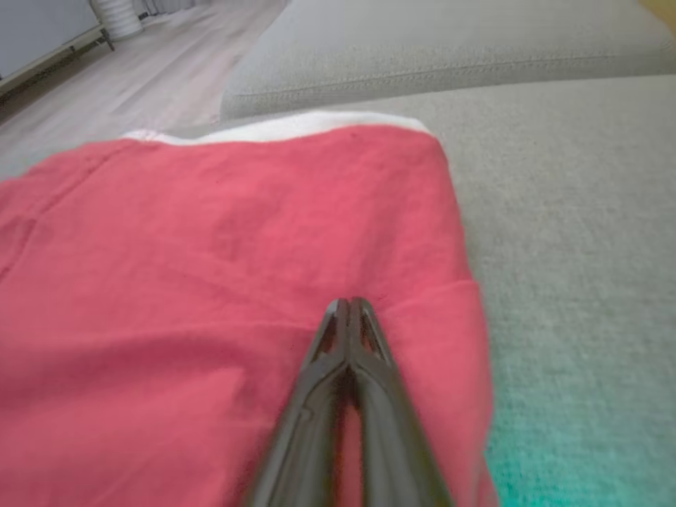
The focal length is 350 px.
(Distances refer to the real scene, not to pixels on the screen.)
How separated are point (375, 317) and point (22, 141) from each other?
6.660ft

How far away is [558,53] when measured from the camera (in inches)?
14.25

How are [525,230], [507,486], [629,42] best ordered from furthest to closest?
[629,42] > [525,230] > [507,486]

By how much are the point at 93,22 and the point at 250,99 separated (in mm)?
2632

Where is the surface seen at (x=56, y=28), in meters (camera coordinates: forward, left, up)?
(2.000, 1.584, 1.268)

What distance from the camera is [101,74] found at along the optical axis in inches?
80.21

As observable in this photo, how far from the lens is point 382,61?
1.321 feet

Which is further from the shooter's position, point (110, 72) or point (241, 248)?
point (110, 72)

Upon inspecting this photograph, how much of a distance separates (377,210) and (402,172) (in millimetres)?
16

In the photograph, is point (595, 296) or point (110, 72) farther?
point (110, 72)

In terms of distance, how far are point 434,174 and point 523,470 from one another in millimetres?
86

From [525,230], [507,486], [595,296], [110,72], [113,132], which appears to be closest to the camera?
[507,486]

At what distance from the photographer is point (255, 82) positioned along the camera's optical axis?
440mm

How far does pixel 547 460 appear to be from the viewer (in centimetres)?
7.5

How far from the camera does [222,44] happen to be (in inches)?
78.51

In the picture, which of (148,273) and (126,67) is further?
(126,67)

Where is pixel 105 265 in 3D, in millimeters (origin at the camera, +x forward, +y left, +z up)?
(107, 72, -4)

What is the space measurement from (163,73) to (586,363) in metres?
2.160

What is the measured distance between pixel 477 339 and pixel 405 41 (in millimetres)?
416

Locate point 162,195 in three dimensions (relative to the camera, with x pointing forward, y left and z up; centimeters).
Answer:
(12.5, 6.2, 2.0)

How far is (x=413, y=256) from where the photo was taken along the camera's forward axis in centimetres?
10.2

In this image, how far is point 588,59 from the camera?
35.7 cm

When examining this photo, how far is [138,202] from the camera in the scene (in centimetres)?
12.4
